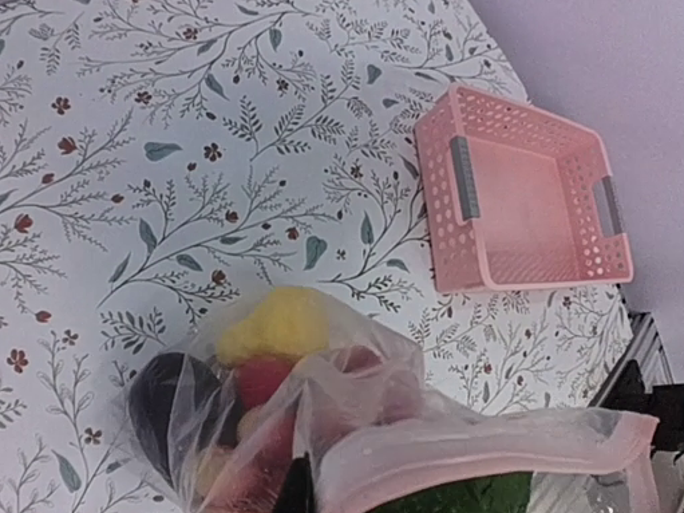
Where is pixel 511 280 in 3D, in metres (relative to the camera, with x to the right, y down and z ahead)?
(0.199, 0.029, 0.510)

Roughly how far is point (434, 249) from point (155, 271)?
0.267m

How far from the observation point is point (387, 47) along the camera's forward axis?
50.9 cm

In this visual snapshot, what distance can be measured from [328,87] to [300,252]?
182 mm

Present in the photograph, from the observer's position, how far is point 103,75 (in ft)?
1.129

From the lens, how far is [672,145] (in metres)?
0.532

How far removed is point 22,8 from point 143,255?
279 mm

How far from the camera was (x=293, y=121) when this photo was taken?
424 mm

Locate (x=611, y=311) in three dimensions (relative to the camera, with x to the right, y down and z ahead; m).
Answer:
(0.410, 0.085, 0.611)

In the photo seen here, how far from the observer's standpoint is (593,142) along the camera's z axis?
556 mm

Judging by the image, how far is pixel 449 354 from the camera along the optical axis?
0.448 meters

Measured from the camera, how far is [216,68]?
0.397 m

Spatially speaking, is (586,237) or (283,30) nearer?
(283,30)

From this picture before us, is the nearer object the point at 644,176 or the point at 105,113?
the point at 105,113

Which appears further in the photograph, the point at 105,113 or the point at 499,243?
the point at 499,243

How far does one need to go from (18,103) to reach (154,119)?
0.411 feet

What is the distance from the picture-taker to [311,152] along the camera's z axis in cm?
42.5

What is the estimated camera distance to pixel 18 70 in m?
0.306

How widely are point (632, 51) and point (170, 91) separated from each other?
60.3cm

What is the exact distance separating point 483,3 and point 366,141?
16.46 inches

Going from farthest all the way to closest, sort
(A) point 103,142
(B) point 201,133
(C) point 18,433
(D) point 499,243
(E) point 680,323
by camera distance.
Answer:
(E) point 680,323 > (D) point 499,243 > (B) point 201,133 > (A) point 103,142 > (C) point 18,433

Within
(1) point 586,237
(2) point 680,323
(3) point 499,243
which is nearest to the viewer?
(3) point 499,243

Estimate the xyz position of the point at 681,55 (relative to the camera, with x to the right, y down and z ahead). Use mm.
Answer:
(467, -265, 461)
